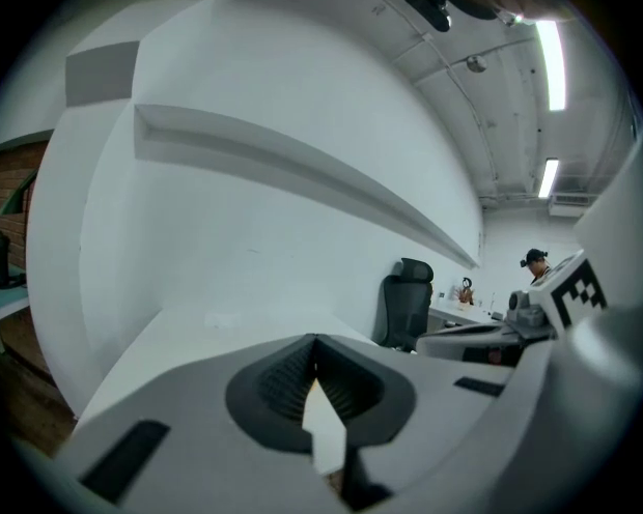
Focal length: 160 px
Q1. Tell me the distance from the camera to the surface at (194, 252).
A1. around 19.3 inches

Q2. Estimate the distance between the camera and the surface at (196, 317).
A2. around 18.4 inches

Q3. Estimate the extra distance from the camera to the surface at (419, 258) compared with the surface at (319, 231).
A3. around 21.1 inches

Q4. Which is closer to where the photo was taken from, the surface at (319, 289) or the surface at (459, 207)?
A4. the surface at (319, 289)

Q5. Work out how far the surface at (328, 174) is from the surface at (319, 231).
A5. around 11.7 inches

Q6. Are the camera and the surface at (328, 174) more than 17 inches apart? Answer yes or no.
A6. yes

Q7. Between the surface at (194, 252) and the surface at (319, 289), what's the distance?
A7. around 22.8 inches

